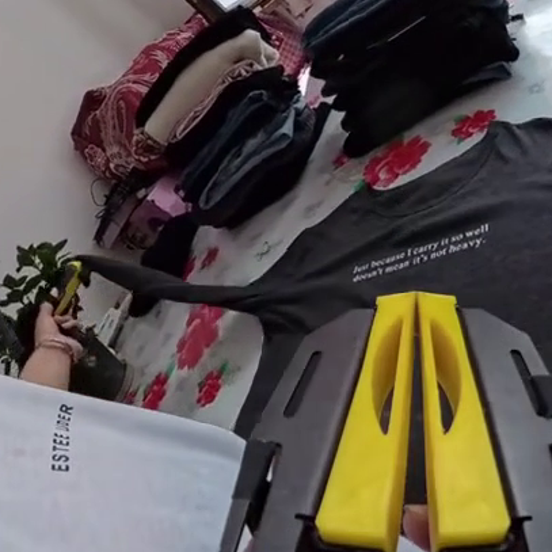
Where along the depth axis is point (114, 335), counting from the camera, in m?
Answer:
About 1.56 metres.
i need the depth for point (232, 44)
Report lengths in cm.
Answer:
It's about 88 centimetres away.
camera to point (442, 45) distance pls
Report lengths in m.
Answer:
About 0.62 metres from the camera.
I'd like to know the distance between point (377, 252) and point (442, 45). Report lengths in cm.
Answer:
Approximately 44 centimetres.
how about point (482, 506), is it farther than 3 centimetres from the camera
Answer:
Yes
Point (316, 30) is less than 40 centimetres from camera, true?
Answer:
No
